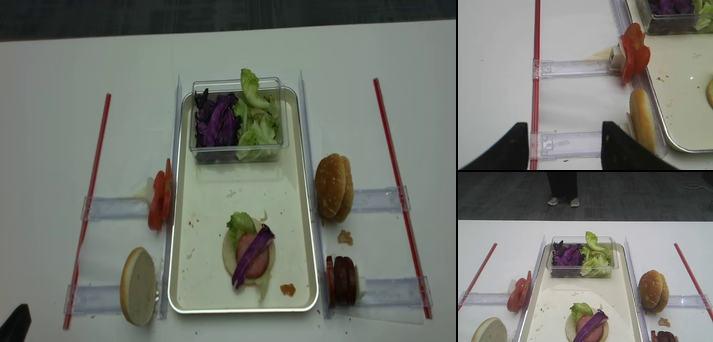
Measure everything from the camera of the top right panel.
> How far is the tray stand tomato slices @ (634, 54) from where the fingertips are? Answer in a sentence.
The Euclidean distance from the gripper fingertips to the tray stand tomato slices @ (634, 54) is 27.7 cm.
